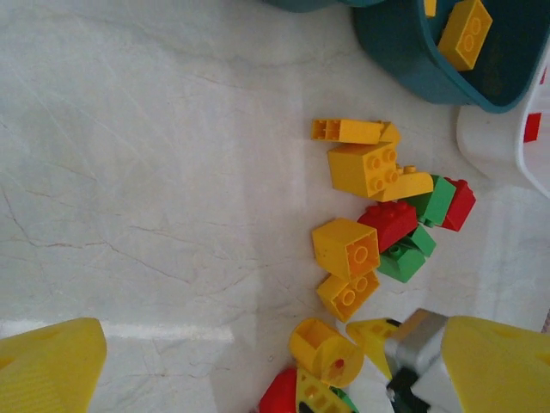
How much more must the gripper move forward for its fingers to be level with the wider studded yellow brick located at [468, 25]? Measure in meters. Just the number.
0.252
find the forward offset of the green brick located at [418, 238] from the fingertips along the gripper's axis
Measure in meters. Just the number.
0.186
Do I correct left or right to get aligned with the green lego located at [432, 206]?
right
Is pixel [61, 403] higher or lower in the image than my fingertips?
lower
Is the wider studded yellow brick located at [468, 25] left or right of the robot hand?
right
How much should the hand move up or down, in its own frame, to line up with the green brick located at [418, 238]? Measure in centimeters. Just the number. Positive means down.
8.2
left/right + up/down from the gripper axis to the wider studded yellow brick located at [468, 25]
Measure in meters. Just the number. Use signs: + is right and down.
[0.167, -0.087]
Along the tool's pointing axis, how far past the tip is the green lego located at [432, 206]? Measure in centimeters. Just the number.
19.9
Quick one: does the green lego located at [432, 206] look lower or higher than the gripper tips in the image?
higher
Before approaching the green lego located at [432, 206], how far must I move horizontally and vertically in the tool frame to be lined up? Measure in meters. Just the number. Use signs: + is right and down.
[0.143, 0.056]
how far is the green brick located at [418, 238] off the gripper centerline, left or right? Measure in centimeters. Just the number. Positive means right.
13.1
